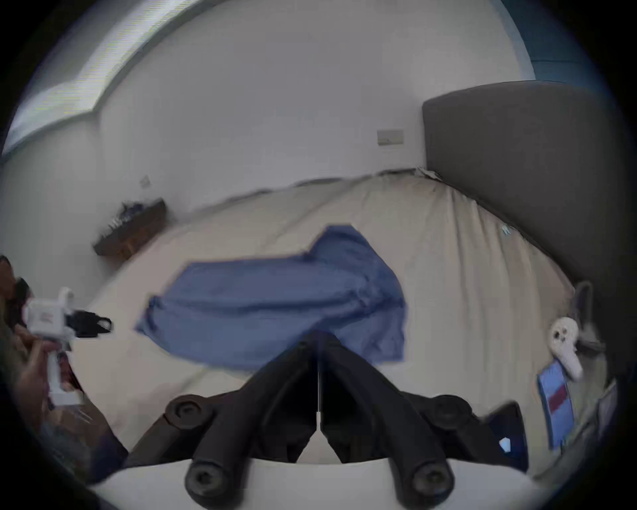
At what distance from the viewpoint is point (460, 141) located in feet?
2.001

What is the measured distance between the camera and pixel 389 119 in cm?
95.7

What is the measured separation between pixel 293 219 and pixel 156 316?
0.597 m

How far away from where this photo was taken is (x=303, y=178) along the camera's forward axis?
4.115 ft

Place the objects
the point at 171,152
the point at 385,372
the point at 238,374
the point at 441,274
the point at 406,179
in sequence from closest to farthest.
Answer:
the point at 385,372, the point at 238,374, the point at 441,274, the point at 406,179, the point at 171,152

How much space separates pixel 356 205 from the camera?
0.748 meters

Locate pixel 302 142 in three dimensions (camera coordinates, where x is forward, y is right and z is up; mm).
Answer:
(1108, -106, 745)

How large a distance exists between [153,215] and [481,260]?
2.133 m

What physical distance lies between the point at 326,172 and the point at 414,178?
0.586 m

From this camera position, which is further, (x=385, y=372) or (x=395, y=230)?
(x=395, y=230)

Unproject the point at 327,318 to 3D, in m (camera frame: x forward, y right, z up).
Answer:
(0.327, 0.017, -0.113)

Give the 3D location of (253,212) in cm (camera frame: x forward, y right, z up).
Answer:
(94.3, -34.2, 22.7)

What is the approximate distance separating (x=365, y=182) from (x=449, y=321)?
0.949m

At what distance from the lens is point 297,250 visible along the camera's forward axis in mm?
538

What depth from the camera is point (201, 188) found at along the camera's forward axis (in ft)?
4.339

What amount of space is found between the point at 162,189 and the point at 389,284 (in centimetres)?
199.9

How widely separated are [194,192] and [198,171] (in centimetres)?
19.4

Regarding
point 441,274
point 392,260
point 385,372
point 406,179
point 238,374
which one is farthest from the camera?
point 406,179

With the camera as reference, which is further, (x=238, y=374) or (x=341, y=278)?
(x=341, y=278)

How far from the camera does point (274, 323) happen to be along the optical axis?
33.6 cm

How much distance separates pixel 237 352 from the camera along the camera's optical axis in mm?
290

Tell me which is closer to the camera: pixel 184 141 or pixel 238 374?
pixel 238 374

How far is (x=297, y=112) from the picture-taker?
0.986 m
